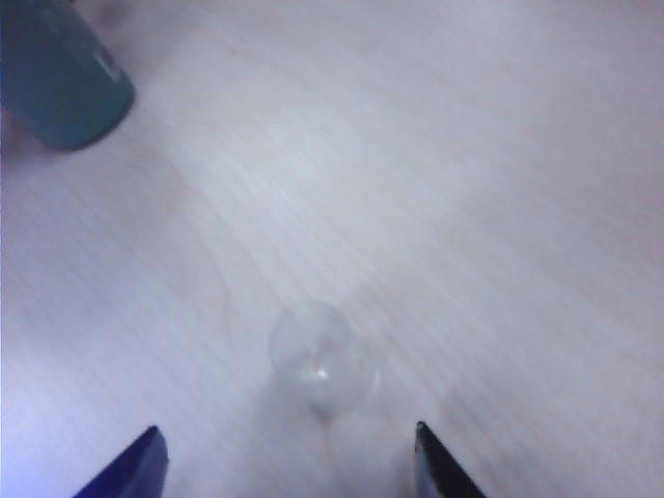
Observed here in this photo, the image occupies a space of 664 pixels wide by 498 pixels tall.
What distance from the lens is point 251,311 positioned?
14.6 centimetres

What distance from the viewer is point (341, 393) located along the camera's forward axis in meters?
0.127

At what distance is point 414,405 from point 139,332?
0.295ft

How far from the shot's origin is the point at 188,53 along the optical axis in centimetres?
21.7

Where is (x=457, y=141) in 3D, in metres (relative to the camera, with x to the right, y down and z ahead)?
(0.039, -0.035, 0.157)

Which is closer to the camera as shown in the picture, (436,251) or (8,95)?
(436,251)

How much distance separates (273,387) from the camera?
0.133 meters

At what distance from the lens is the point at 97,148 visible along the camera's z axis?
0.659ft

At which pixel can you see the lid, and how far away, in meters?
[322,356], 0.134 meters

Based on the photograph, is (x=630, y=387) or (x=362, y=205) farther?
(x=362, y=205)

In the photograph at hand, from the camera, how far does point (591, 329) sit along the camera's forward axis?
11.9 centimetres

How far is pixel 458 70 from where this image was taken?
17.1cm

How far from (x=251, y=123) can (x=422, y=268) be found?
93mm

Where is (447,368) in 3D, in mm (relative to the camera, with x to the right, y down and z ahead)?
(29, 32, 124)

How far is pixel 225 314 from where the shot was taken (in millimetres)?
148

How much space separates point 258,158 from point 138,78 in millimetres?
87

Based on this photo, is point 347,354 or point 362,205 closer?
point 347,354
